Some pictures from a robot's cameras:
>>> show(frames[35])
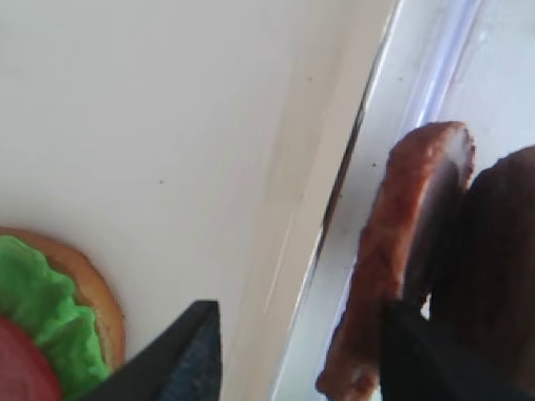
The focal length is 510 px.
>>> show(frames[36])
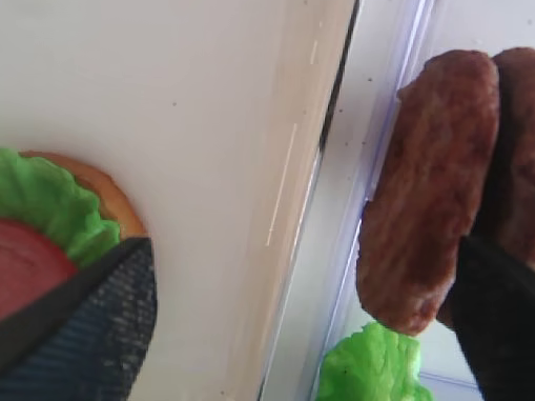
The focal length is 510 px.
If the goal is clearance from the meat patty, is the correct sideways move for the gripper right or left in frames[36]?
left
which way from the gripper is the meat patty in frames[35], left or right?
right
